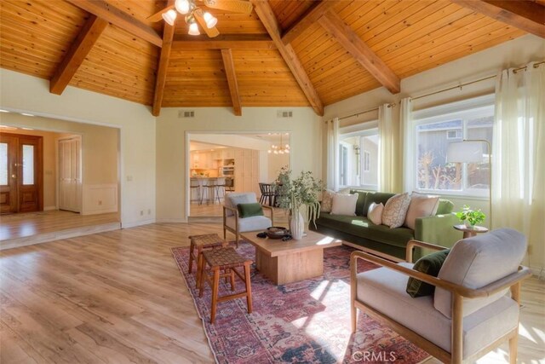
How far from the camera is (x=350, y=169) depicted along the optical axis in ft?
21.5

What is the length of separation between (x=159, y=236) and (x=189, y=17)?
12.8 feet

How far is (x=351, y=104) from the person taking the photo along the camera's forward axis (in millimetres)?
5742

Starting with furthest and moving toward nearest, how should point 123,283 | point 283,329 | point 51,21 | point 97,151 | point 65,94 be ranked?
point 97,151 → point 65,94 → point 51,21 → point 123,283 → point 283,329

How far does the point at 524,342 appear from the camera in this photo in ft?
6.31

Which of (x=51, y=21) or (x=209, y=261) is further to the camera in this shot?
(x=51, y=21)

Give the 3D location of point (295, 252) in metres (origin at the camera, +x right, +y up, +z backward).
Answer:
(0.26, -0.79, -2.89)

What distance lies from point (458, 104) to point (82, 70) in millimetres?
6473

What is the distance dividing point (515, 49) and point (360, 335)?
13.0 ft

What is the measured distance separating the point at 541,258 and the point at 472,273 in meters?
2.86

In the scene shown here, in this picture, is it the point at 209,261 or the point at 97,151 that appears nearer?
the point at 209,261

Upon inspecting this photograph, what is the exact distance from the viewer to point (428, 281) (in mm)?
1416

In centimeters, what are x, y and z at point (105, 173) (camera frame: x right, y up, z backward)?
(-483, 25, -748)

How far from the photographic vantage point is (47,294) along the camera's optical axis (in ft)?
8.75

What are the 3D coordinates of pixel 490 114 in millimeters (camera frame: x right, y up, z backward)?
(3107, 957, -3686)

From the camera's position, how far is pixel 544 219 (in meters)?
3.05

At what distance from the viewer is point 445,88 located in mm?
4027

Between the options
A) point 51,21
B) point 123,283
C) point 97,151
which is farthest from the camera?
point 97,151

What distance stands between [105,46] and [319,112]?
4611 millimetres

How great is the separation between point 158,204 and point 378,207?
5217mm

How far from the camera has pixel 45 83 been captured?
185 inches

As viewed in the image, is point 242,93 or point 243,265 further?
point 242,93

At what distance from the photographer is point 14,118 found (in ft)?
18.1
